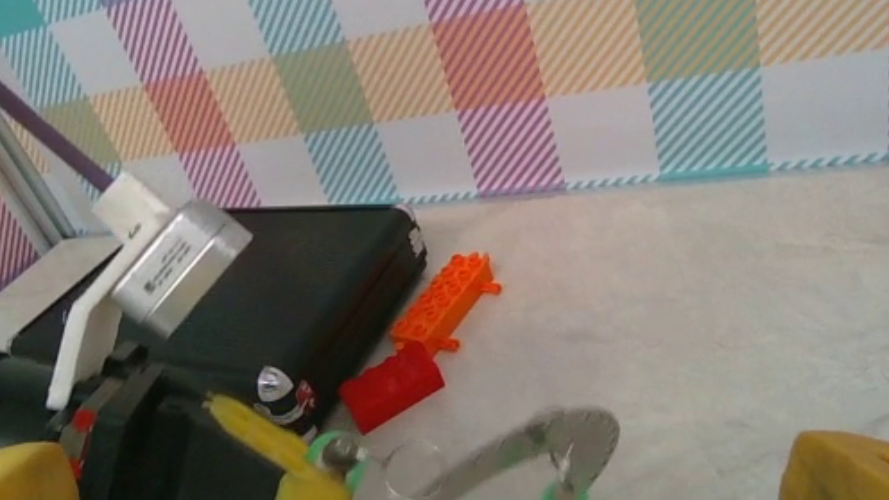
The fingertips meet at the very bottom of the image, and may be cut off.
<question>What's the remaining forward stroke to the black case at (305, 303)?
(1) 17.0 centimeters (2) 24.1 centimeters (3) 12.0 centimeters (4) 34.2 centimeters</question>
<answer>4</answer>
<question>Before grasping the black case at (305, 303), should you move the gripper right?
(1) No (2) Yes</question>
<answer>1</answer>
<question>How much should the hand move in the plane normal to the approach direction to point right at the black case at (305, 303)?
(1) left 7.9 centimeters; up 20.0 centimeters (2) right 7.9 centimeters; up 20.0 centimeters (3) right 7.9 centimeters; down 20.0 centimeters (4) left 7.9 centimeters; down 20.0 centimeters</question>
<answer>4</answer>
